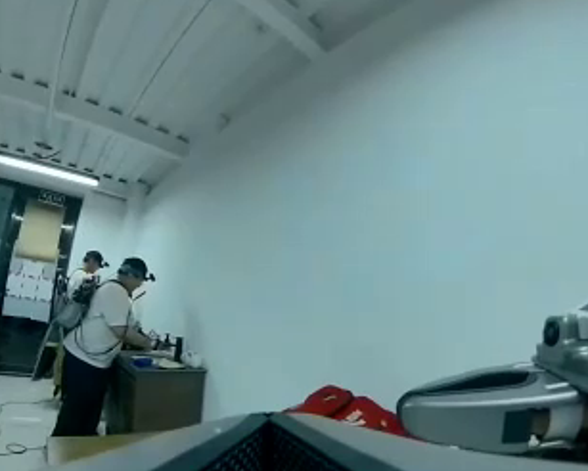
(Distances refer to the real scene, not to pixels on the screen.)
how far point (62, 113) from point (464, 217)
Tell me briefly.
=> Somewhere around 2.93 metres.
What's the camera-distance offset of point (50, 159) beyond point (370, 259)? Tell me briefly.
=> Roughly 1.73 metres farther from the camera.
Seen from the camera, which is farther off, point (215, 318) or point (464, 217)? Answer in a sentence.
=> That's point (215, 318).
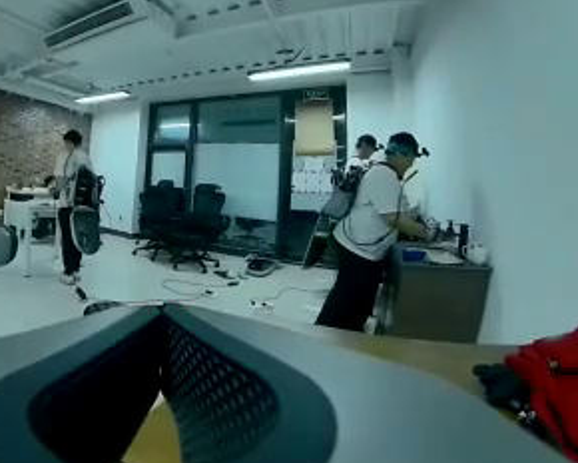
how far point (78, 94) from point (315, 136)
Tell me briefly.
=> Somewhere around 3.89 metres.
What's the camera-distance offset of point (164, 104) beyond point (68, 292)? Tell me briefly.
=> Roughly 2.20 metres farther from the camera.
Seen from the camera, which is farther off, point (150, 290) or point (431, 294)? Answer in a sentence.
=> That's point (150, 290).
